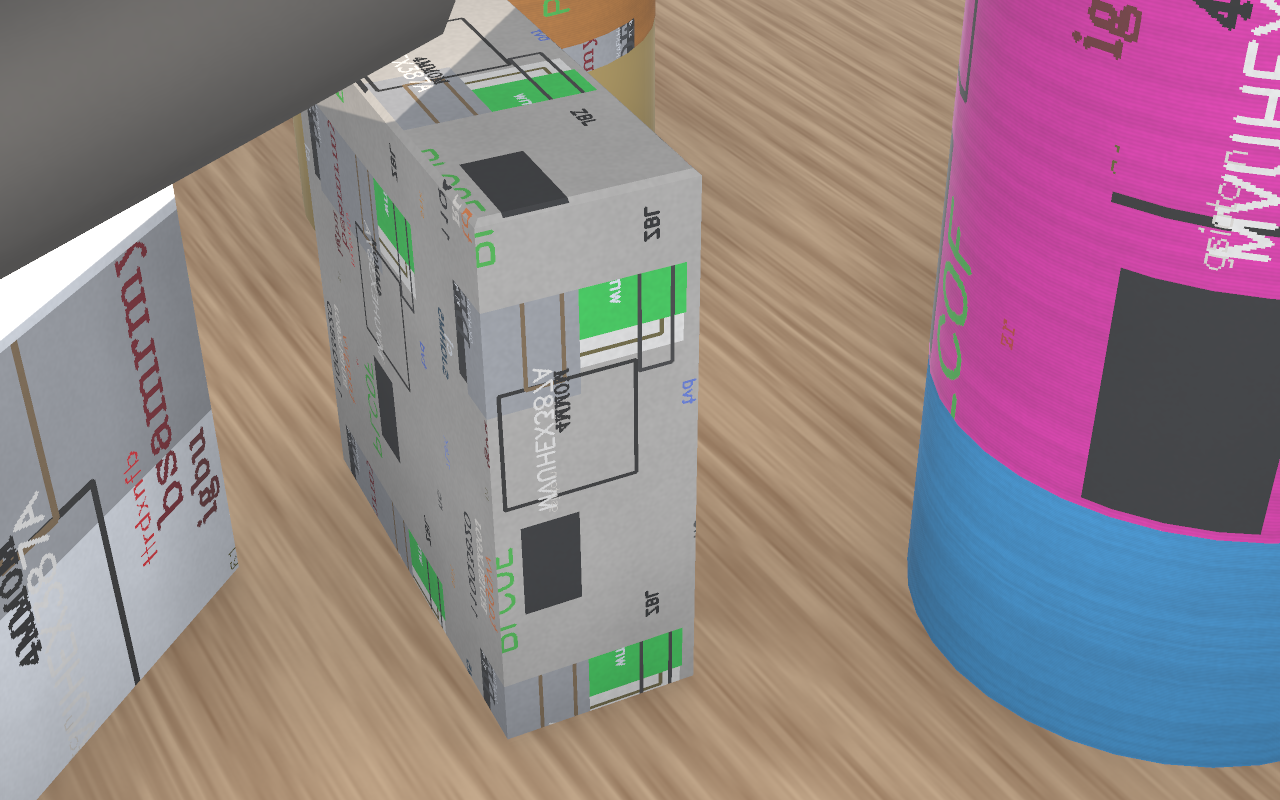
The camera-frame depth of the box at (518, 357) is 215 millimeters.
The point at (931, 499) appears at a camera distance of 258 millimeters.
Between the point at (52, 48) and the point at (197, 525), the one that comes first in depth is the point at (52, 48).
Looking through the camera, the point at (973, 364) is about 236 millimeters away.
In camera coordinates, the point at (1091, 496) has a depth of 227 millimeters.
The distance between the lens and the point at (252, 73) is 123 millimeters.
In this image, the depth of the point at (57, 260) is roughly 221 millimeters.
